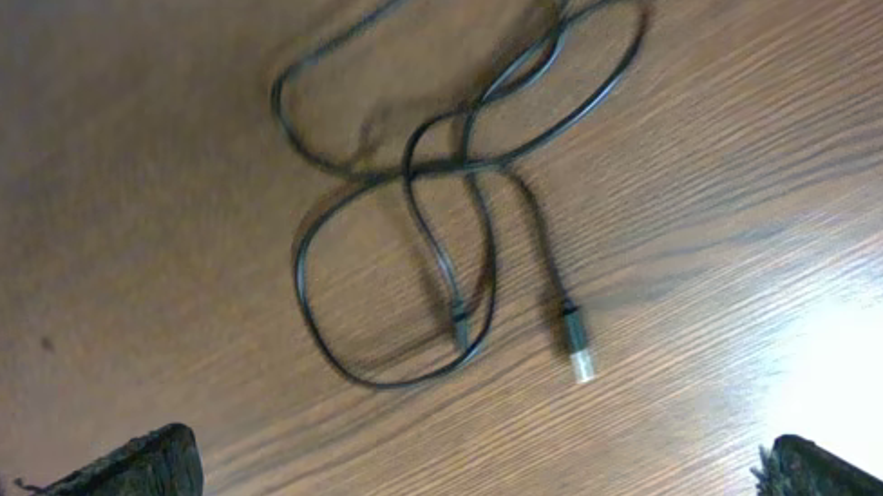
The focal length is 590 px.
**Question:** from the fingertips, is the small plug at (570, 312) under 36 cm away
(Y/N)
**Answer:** Y

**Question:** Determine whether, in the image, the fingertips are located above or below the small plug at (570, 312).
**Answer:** below

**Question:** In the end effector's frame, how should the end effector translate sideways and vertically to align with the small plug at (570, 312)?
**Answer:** right by 3.4 cm and down by 5.5 cm

